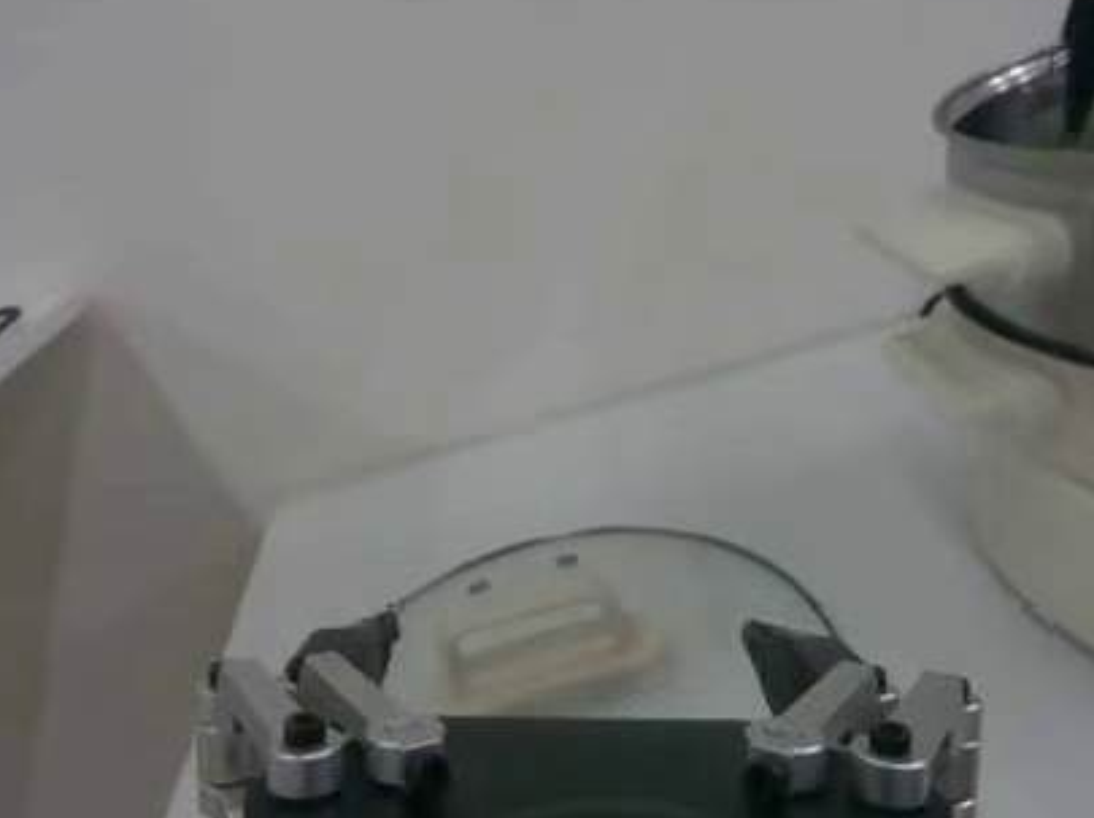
### Check whether the width of the cream-white oblong handle at <987, 392> is under 0.06 m.
[A] Yes
[B] No
[A] Yes

### Guess how far the cream-white oblong handle at <987, 392> is from the lens.
[A] 0.576 m
[B] 1.594 m
[C] 0.958 m
[D] 0.346 m
[D] 0.346 m

